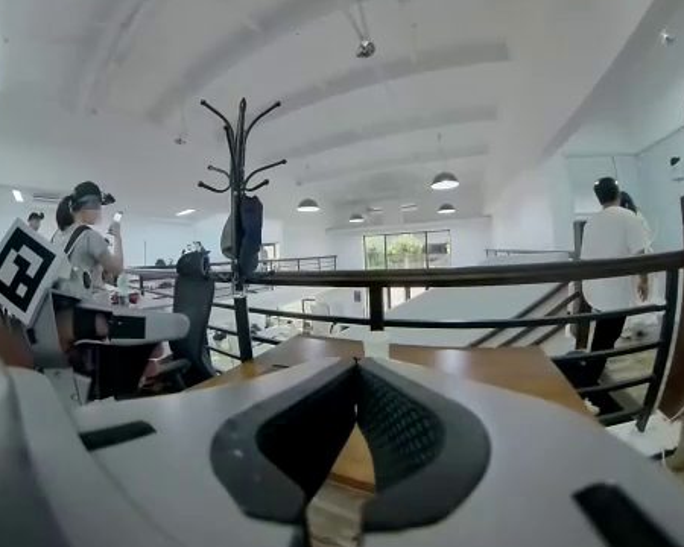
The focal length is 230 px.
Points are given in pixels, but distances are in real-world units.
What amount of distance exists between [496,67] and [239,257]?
398.4 cm

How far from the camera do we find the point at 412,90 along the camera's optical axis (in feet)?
9.20

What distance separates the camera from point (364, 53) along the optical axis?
4.895 feet

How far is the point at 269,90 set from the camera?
9.200 feet

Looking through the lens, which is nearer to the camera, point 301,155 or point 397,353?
point 397,353

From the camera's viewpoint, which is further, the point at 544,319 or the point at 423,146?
the point at 423,146

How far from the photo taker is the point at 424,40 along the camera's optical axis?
6.144 feet

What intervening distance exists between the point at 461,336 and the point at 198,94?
190.99 inches

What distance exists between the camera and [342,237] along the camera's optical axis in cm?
631.0

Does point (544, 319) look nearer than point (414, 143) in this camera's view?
Yes

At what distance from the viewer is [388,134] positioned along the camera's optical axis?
397.6cm

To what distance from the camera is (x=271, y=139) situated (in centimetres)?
408.2

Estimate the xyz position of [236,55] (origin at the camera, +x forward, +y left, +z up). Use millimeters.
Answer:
(2051, 1425, 2750)

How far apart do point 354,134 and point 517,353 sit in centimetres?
462.4

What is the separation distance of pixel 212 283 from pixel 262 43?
9.625 feet

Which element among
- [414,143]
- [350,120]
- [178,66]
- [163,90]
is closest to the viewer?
[178,66]

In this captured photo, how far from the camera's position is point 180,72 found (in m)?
2.10

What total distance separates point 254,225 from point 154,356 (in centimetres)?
62.0

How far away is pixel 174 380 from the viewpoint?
3.235ft

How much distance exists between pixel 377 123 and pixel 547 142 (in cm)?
294.5

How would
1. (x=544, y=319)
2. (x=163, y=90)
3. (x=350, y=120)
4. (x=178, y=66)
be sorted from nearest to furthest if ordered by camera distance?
(x=544, y=319) < (x=178, y=66) < (x=163, y=90) < (x=350, y=120)

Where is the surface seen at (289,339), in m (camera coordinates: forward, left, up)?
(1.015, 0.235, -0.299)

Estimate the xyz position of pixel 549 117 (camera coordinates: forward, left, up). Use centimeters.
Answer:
(148.1, -211.5, 153.6)
